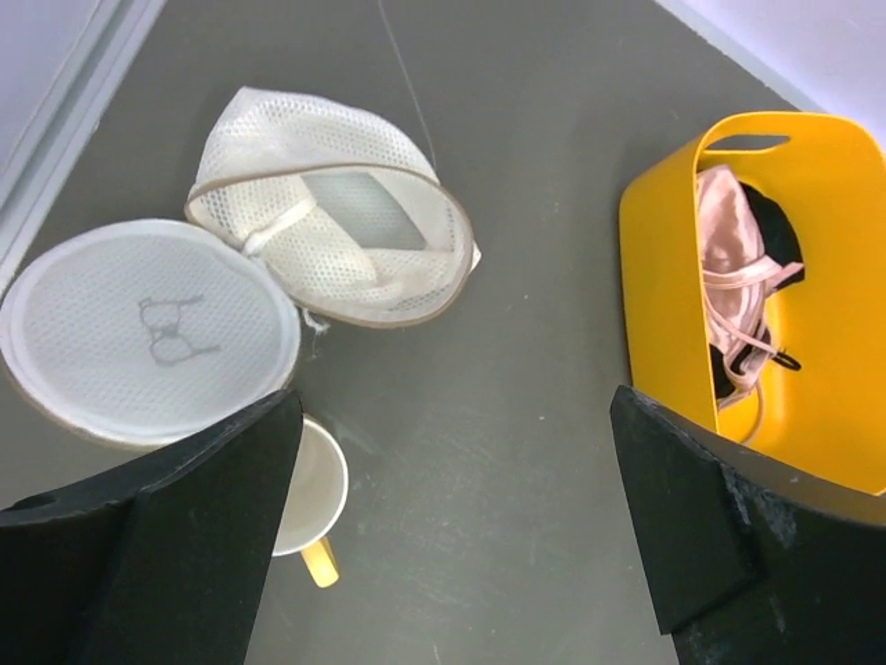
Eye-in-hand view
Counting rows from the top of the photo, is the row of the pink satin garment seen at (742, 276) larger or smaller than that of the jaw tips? Smaller
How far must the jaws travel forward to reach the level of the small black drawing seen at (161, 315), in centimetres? 16.9 cm
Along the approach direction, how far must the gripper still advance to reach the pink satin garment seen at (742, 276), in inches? 9.2 in
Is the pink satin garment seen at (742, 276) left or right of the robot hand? Right
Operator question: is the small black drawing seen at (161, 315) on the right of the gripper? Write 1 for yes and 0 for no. 0
